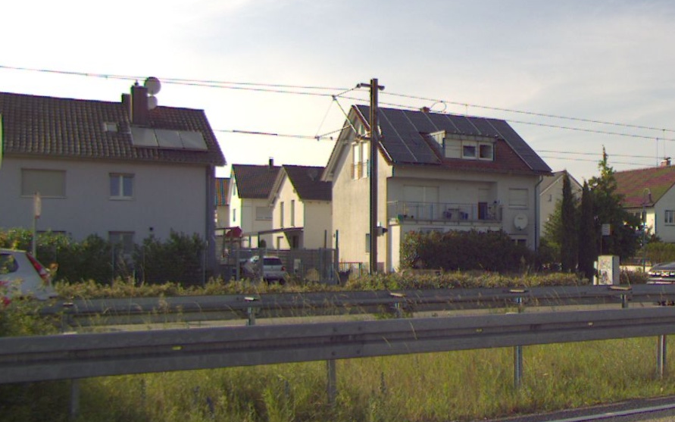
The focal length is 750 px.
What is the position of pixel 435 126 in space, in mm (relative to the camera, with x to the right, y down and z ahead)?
(6502, -5412, 49054)

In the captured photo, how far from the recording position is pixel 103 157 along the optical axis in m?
39.4

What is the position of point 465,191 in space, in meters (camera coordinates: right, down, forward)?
(8.33, -1.22, 47.89)

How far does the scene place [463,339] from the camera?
265 inches

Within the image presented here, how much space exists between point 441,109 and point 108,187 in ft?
75.1

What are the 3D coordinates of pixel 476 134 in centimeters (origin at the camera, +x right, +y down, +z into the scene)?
(889, -474, 4709)

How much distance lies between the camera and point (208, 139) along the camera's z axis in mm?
42432

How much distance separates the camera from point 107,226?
39.6 m

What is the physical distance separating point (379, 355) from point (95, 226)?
1326 inches

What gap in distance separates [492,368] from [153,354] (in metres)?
3.62

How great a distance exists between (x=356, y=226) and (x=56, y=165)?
1836cm

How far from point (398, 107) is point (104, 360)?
4606 centimetres

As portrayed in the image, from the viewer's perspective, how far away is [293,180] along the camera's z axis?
61390 mm

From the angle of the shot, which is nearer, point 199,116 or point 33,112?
point 33,112

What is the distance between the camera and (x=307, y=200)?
199ft

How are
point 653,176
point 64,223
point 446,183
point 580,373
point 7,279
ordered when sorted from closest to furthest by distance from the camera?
point 7,279 → point 580,373 → point 64,223 → point 446,183 → point 653,176

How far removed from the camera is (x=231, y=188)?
82801 millimetres

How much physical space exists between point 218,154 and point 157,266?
322 inches

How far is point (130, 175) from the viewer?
39.9 meters

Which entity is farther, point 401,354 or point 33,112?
point 33,112

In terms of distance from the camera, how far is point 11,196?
37986 millimetres

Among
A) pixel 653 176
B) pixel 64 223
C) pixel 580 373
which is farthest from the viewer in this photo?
pixel 653 176

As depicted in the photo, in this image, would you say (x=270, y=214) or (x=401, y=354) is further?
(x=270, y=214)
